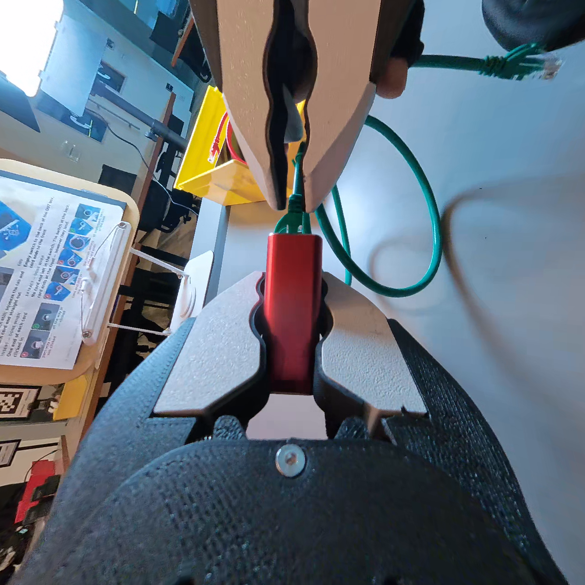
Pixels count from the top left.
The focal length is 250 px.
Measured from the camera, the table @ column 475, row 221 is 17.5 centimeters away.
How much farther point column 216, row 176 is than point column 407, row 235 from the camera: 13.7 centimeters.
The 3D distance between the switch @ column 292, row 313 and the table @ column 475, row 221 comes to 16.3 centimeters.
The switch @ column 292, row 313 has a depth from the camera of 9.6 centimeters.
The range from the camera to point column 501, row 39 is 18.8 centimeters.
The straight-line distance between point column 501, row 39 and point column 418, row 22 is 16.0 centimeters.
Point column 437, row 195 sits 19.9 centimeters from the camera.
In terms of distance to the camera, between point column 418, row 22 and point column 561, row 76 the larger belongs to point column 561, row 76.
